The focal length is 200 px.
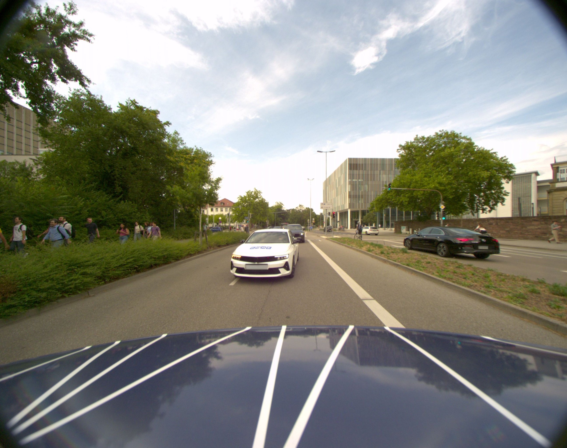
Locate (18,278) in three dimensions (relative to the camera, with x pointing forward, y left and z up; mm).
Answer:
(3649, 4873, -963)

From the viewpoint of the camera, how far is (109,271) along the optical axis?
16.9 ft

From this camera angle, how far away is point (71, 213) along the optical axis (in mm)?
11038

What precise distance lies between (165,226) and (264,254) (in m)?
17.8

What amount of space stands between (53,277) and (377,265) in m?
9.14

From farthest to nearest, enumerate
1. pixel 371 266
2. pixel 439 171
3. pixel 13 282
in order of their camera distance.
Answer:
pixel 439 171 > pixel 371 266 > pixel 13 282

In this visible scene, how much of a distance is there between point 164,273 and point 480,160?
112 ft

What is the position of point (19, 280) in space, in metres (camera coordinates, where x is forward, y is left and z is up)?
(3.67, 4.89, -1.01)

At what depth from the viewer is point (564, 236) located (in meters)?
16.6

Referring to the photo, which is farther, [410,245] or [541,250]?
[541,250]

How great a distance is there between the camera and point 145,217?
16.0m

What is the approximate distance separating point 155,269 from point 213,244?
5765 millimetres

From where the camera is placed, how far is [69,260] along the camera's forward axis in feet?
15.7

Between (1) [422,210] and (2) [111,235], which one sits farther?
(1) [422,210]

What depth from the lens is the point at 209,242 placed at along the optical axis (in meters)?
13.1

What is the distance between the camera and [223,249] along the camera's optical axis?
43.7 feet

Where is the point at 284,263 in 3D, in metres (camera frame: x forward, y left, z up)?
(5.61, -0.01, -1.06)

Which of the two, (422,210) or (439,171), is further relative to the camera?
(422,210)

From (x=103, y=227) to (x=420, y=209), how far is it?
131ft

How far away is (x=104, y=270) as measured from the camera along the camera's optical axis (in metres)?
5.15

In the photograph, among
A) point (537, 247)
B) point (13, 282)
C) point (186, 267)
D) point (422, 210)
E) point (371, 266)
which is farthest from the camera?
point (422, 210)

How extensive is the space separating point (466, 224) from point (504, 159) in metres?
10.4

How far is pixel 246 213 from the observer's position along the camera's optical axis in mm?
53934
